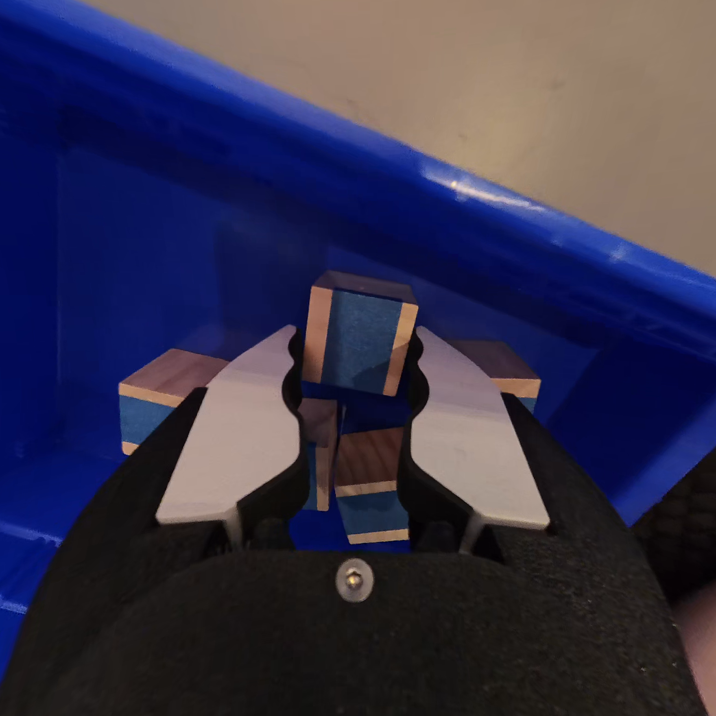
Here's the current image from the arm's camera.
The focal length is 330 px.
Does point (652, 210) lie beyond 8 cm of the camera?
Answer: Yes
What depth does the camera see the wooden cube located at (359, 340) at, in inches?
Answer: 4.8
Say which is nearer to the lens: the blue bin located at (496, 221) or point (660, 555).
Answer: blue bin located at (496, 221)
